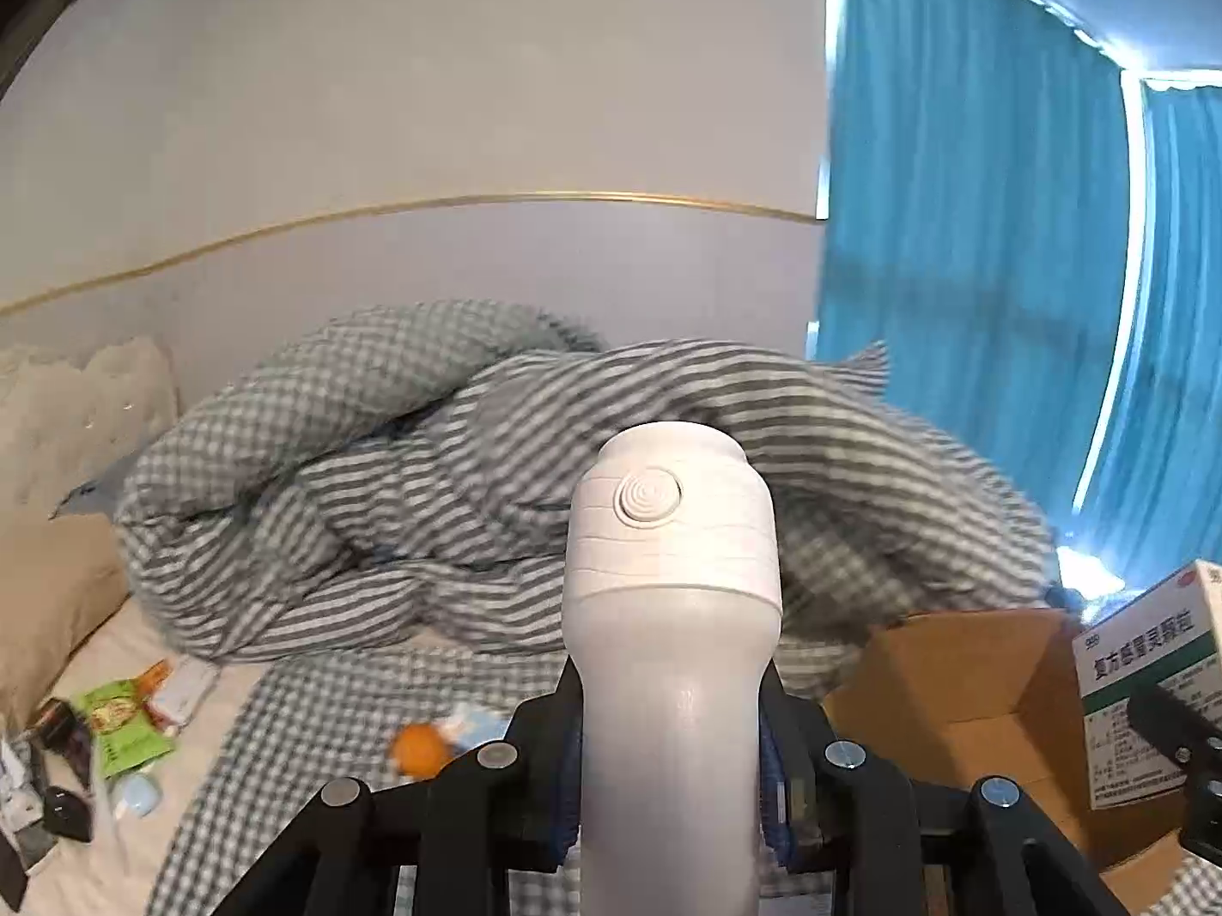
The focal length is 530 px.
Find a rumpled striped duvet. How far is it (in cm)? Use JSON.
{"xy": [482, 483], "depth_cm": 53.2}
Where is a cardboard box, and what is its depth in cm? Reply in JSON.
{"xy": [970, 690], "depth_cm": 46.9}
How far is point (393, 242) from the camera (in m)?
1.099
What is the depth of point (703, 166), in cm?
113.5
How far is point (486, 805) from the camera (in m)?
0.066
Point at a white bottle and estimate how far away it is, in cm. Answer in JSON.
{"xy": [675, 664], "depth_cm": 8.7}
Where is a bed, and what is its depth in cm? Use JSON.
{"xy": [361, 706], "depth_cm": 48.5}
